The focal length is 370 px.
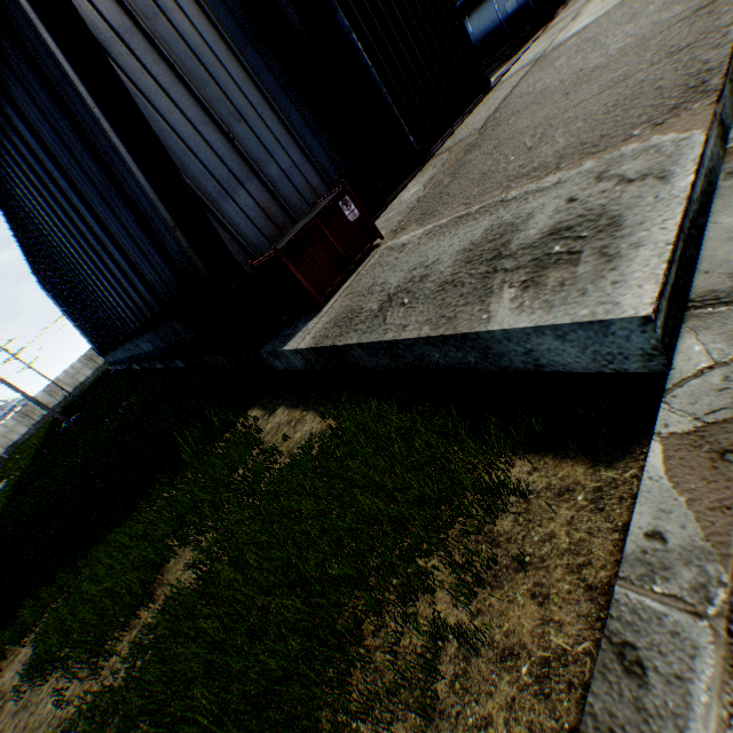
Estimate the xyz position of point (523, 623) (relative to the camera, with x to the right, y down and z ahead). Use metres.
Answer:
(0.88, 1.43, 2.04)

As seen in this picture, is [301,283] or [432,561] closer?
[432,561]

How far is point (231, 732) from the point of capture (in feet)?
8.30

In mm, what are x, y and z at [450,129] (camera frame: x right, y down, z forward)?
(2385, -6700, 10383)

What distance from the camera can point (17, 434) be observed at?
51.9 m

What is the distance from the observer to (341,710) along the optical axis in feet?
7.34

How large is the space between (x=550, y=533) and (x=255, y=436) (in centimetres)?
445

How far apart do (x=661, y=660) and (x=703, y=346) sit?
1.81m

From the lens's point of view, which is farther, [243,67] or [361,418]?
[243,67]

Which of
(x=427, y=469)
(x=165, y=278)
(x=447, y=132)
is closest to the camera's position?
(x=427, y=469)

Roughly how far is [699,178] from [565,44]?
32.0ft

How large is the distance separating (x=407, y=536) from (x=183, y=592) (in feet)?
10.0

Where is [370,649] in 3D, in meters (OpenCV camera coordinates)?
(0.03, 1.77, 2.29)

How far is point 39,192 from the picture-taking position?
11.4 m

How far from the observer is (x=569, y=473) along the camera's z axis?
2.46m

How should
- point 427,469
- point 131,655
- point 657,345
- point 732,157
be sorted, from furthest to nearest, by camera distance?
point 131,655, point 732,157, point 427,469, point 657,345

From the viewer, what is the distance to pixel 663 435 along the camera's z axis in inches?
83.0

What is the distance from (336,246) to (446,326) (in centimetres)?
361

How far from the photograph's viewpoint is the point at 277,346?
20.7 feet

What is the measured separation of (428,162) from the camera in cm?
960

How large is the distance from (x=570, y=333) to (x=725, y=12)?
18.0 feet

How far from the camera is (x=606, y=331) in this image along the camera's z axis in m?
2.36

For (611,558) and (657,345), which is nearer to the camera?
(611,558)
